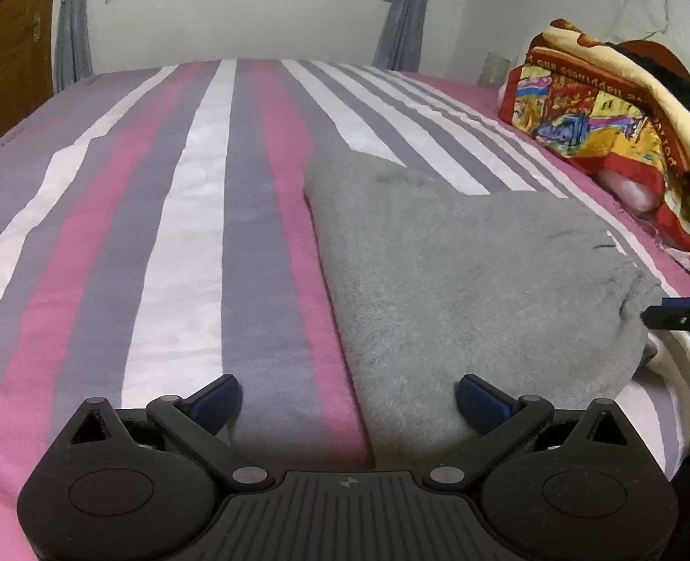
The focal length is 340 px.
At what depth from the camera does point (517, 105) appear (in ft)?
2.598

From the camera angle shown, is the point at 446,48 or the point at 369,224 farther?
the point at 446,48

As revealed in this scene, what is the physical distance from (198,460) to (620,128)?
0.881 m

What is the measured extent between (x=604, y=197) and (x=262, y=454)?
757mm

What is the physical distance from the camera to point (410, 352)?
145 mm

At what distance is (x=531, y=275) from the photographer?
202mm

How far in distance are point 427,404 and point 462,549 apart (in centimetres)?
9.3

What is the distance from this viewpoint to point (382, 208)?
0.222m

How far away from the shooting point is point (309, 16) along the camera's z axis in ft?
4.614

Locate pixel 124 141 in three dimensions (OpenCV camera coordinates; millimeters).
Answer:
(-287, -184, 346)

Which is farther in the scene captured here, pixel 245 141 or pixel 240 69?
pixel 240 69

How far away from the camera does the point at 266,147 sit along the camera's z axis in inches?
13.93

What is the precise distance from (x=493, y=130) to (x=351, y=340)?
0.674 metres

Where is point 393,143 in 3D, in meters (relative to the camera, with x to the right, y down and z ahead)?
(0.065, -0.186, 0.431)

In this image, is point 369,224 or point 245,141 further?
point 245,141

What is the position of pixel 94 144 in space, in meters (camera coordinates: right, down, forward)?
(-0.341, -0.189, 0.340)

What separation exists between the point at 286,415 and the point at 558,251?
0.723 feet

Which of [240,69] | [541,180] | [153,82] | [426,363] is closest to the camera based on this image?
[426,363]

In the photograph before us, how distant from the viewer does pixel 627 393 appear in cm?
17.8

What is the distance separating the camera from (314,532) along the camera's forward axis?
0.043m

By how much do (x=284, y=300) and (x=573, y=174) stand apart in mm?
694

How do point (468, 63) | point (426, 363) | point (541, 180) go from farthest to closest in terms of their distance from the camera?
point (468, 63)
point (541, 180)
point (426, 363)

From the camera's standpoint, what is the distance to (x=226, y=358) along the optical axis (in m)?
0.159
